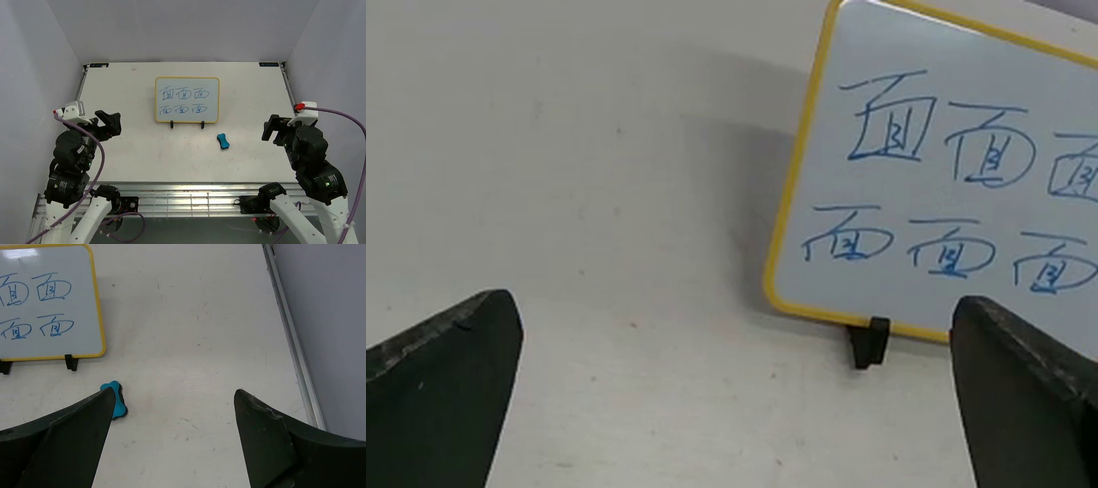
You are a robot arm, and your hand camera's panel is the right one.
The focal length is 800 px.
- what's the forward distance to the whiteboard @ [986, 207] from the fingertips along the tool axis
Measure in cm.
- 26.7cm
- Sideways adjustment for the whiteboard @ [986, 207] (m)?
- Right by 0.157m
